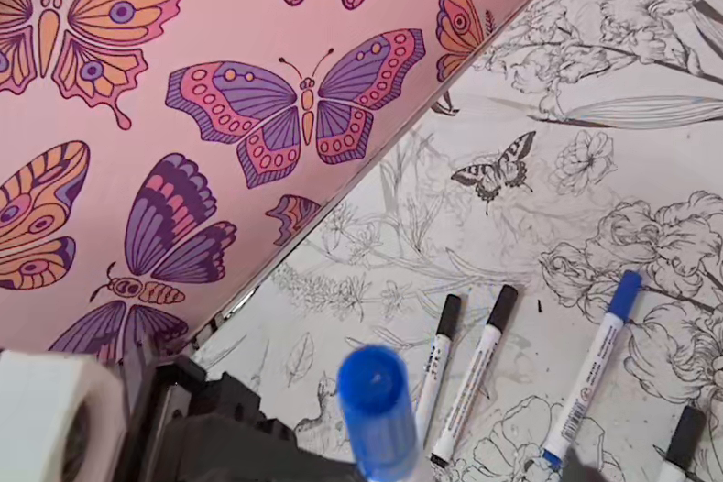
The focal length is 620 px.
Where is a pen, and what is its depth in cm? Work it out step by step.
Location: (564, 429)
Edge pixels: (548, 462), (638, 273)
Span in pixels = sqrt((638 - 548)^2 + (462 - 273)^2) = 209 px
Physical span ≈ 13.7 cm
Depth = focal length * physical span / span in pixels = 620 * 13.7 / 209 = 40.6 cm
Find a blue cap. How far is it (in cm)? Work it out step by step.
Location: (368, 379)
Edge pixels: (345, 420), (410, 408)
Span in pixels = sqrt((410 - 345)^2 + (420 - 408)^2) = 66 px
Physical span ≈ 1.1 cm
Depth = focal length * physical span / span in pixels = 620 * 1.1 / 66 = 10.3 cm
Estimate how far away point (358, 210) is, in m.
0.67
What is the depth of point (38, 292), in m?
0.66
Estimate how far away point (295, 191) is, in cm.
75.2
